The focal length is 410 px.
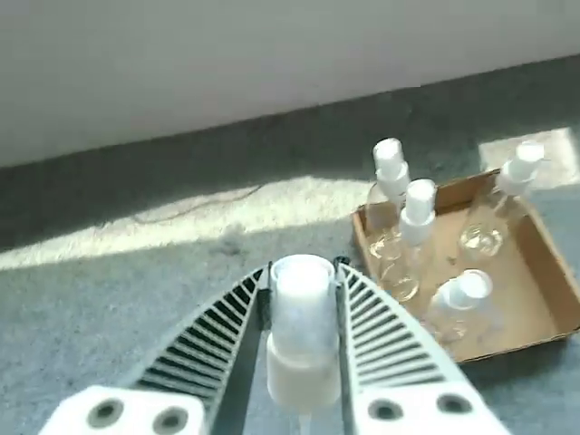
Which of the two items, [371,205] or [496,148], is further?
[496,148]

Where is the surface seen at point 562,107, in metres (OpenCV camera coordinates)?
(0.306, -0.123, 0.458)

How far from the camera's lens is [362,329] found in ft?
0.324

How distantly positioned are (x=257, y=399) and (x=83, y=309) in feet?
0.683

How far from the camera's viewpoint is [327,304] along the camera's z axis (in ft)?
0.388

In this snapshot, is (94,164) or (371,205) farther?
(94,164)

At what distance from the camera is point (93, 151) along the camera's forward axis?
53.4cm

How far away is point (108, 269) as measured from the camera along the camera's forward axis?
1.463ft

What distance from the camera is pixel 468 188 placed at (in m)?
0.399

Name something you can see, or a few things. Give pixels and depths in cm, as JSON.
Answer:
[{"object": "box", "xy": [555, 276], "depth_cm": 34.7}]

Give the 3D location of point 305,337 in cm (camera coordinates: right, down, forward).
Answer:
(0.5, 3.5, 11.9)

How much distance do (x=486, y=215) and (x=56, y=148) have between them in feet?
1.666

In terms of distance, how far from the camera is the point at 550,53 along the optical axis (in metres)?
0.486

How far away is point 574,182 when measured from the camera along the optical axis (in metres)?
0.414

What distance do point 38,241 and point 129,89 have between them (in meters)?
0.206

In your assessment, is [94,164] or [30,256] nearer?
[30,256]

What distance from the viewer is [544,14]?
0.438m

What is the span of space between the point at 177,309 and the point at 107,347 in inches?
2.95
